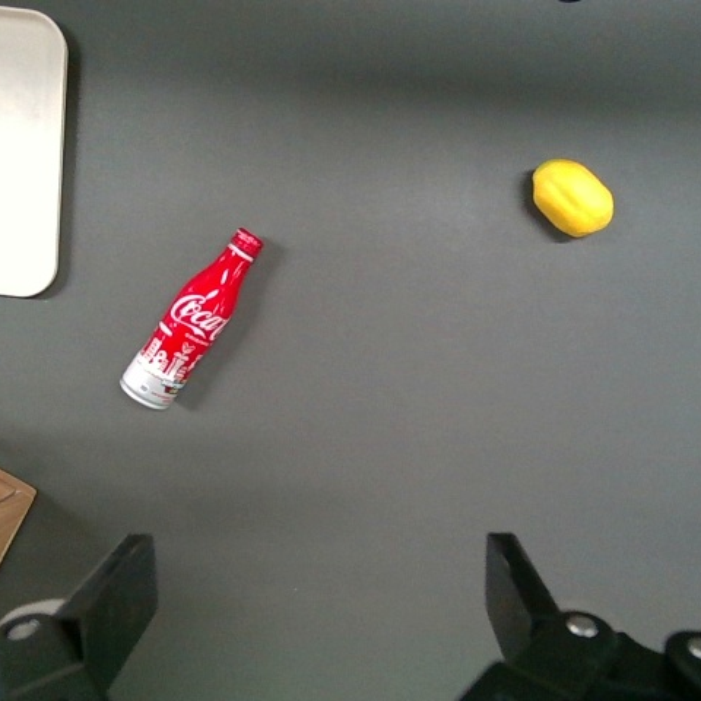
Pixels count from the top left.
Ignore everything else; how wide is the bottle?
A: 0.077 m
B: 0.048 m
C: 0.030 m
B: 0.048 m
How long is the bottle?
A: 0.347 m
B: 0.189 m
B: 0.189 m
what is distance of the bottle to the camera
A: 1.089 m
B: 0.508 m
B: 0.508 m
